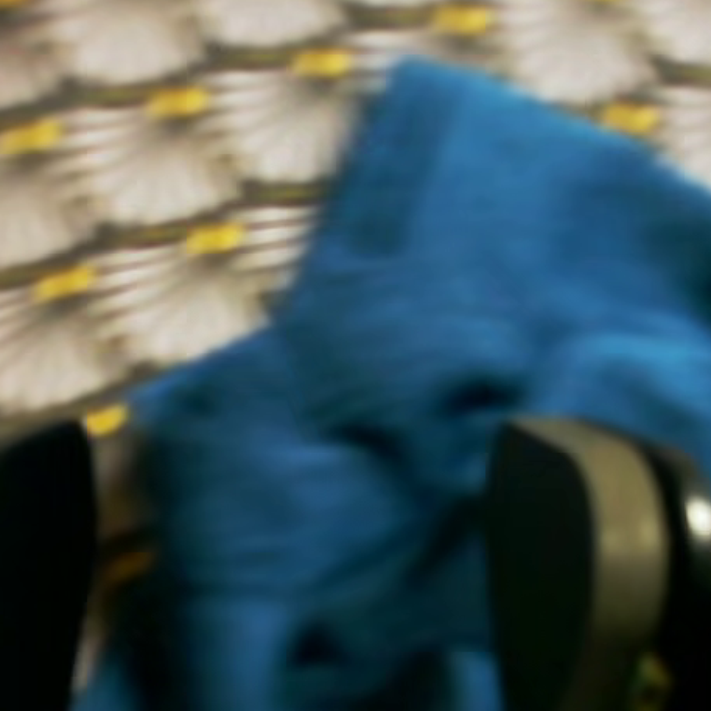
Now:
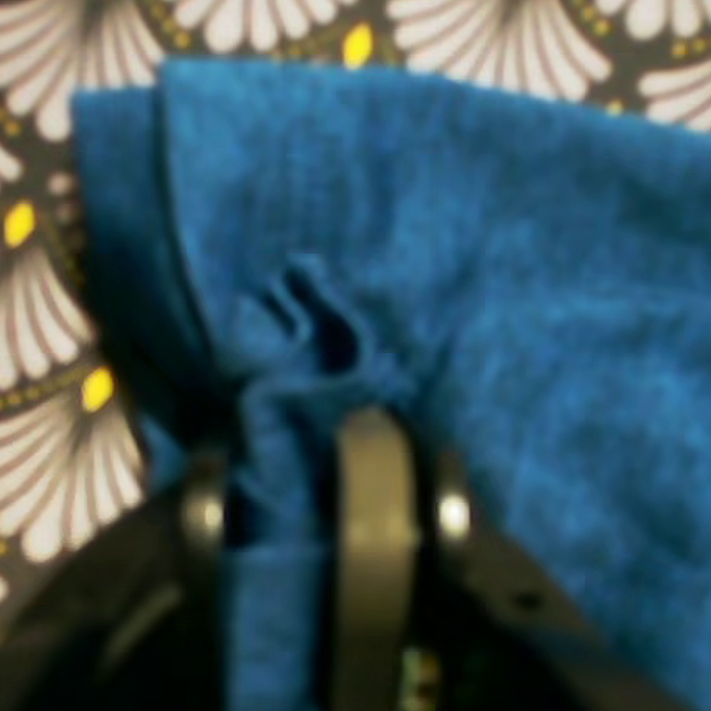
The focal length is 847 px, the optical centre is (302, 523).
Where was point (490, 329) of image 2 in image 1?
[545, 399]
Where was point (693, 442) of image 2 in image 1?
hidden
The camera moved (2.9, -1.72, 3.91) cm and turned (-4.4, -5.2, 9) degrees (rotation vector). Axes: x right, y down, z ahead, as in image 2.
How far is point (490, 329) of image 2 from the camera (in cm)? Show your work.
Same point in image 1: (545, 399)
Lens distortion: small
With the camera's turn undone = (545, 399) rotated by (4.4, 5.2, -9) degrees = (606, 282)
Parallax in x = 606 - 490 = 116 px
Pixels from centre = 606 - 302 = 304 px
Depth = (focal length · move right - pixels from centre · move ahead) / parallax = (847 · 2.9 - 304 · 3.91) / 116 = (2456.3 - 1188.64) / 116 = 1267.66 / 116 = 10.9 cm
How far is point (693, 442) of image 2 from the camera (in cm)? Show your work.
Same point in image 1: hidden, so can't triangulate
Estimated depth ≈ 10.9 cm
